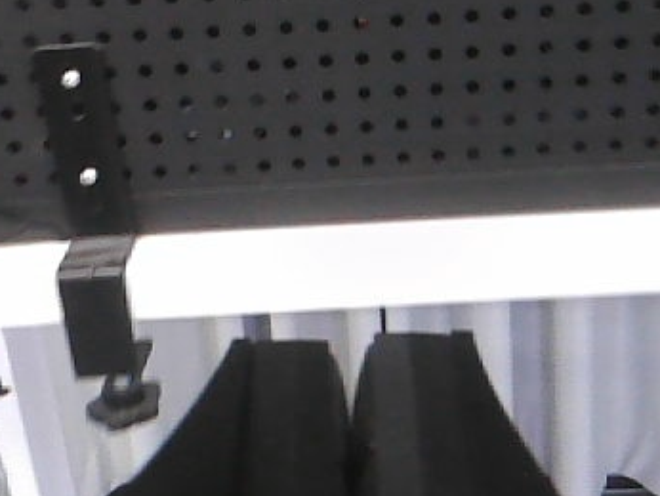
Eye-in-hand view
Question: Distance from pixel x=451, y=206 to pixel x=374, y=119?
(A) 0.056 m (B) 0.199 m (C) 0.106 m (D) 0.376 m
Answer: A

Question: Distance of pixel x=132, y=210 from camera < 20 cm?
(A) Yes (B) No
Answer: B

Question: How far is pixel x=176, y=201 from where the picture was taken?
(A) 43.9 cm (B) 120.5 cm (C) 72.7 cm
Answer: A

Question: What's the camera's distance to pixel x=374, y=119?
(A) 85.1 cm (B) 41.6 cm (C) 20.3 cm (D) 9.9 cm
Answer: B

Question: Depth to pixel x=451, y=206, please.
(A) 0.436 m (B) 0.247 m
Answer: A

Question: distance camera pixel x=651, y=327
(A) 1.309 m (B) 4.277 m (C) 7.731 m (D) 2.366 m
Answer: A

